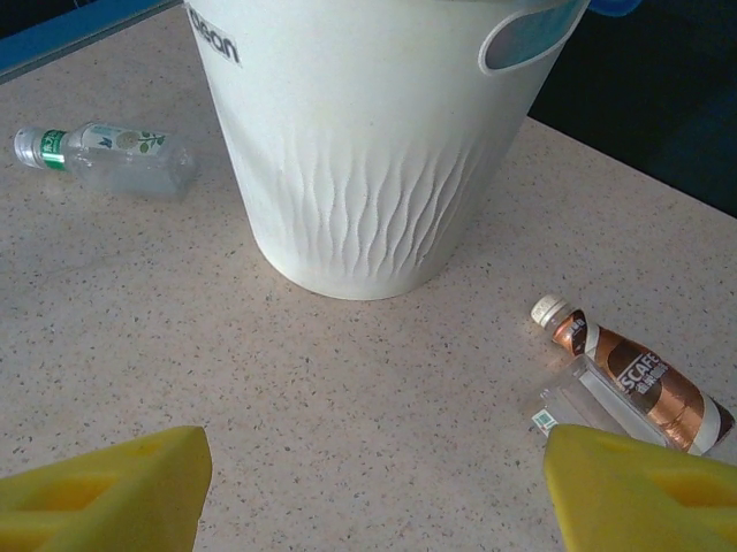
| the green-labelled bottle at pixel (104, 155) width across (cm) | 6.6 |
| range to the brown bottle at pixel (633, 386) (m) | 0.345 |
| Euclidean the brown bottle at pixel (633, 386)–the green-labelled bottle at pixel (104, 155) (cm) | 50.7 |
